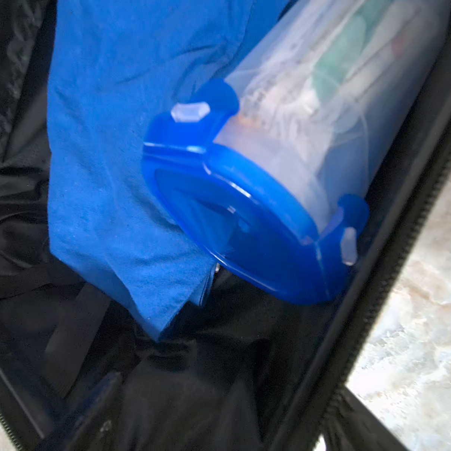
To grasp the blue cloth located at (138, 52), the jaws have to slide left.
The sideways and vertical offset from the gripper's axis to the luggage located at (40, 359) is 3.8 inches left and 1.3 inches down.
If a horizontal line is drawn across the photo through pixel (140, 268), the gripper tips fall below it.
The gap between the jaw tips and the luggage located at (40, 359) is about 4.3 inches.
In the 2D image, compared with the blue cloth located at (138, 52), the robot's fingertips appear lower.
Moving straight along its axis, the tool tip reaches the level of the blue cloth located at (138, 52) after 5.1 inches.
